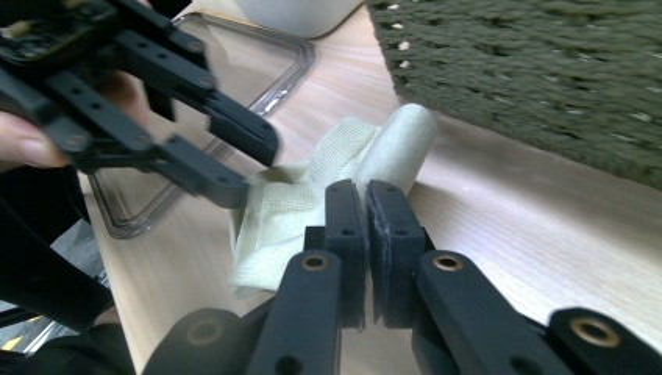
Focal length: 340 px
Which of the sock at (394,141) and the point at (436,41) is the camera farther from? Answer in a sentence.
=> Seen from the camera, of the sock at (394,141) and the point at (436,41) the further one is the point at (436,41).
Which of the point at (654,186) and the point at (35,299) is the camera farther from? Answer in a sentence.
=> Seen from the camera, of the point at (654,186) and the point at (35,299) the further one is the point at (35,299).
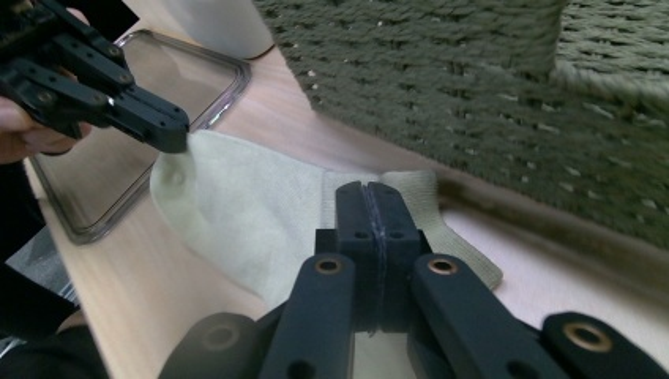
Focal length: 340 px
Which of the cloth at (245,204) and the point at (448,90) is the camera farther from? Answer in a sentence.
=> Seen from the camera, of the cloth at (245,204) and the point at (448,90) the further one is the cloth at (245,204).
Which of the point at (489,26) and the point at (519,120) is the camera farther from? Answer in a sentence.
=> Seen from the camera, of the point at (489,26) and the point at (519,120) the further one is the point at (519,120).
